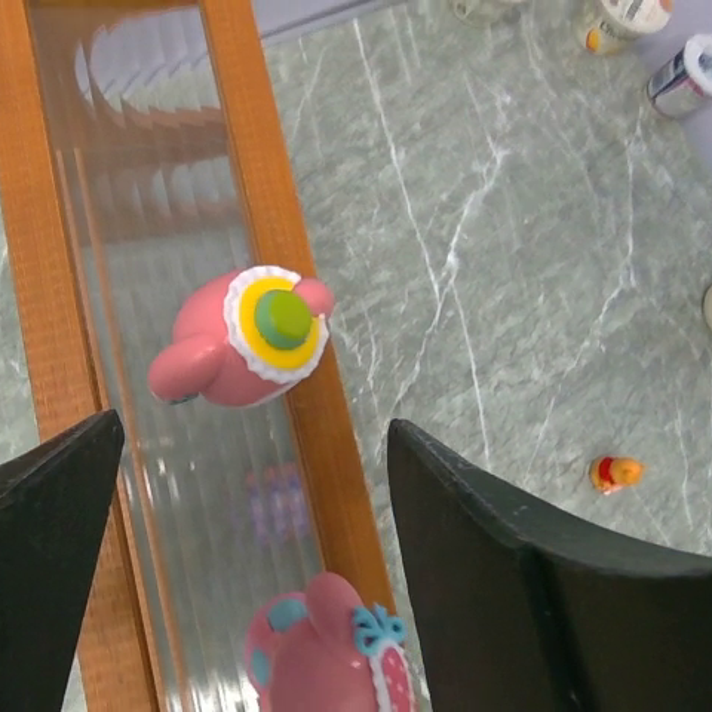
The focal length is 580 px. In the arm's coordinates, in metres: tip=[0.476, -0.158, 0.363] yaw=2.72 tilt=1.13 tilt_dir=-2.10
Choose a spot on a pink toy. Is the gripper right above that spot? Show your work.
Pink toy: pixel (322, 653)
Going straight down, the gripper lands at: (218, 448)
Gap right in the picture ≈ 0.022 m
Gap up in the picture ≈ -0.056 m
Picture right, in the arm's axes = (cos(yaw), sin(yaw)) = (cos(2.72), sin(2.72)) = (-0.912, 0.409)
Picture up, in the arm's axes = (-sin(yaw), cos(yaw)) = (-0.409, -0.912)
Move = gap right × picture right + gap up × picture up = 0.022 × (-0.912, 0.409) + (-0.056) × (-0.409, -0.912) = (0.003, 0.060) m
Goal = tip + move = (0.476, -0.158) + (0.003, 0.060) = (0.479, -0.098) m
Distance to move = √(0.003² + 0.060²) = 0.060 m
Lined up (within 0.02 m)? 0.060 ≥ 0.02, so no
